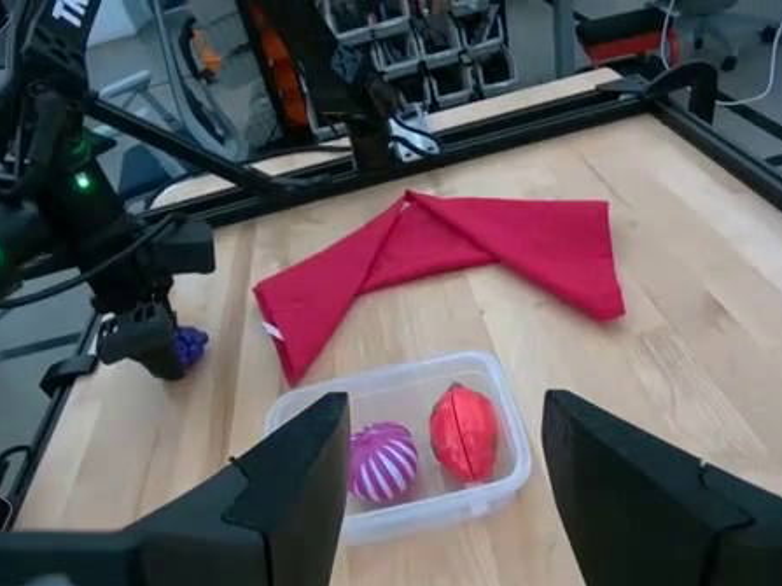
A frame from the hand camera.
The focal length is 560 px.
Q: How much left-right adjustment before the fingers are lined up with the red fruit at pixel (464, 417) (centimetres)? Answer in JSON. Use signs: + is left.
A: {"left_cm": -3.8}
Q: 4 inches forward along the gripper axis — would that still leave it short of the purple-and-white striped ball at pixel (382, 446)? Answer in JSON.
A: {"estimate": true}
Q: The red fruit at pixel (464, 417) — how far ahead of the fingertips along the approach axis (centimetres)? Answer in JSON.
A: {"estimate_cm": 23.3}
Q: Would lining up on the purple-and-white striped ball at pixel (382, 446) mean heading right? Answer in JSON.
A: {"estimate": false}
